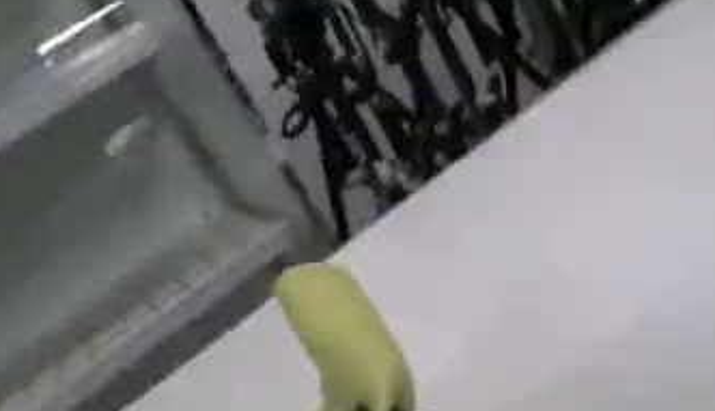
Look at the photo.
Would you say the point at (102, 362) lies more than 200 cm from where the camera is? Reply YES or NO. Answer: NO.
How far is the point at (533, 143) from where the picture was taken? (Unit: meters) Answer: 0.671
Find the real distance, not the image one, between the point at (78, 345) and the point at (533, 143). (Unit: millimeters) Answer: 848
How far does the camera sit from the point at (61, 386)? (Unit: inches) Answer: 39.8
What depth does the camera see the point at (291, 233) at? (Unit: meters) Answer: 1.112
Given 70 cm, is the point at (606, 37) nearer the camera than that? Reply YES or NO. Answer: NO.
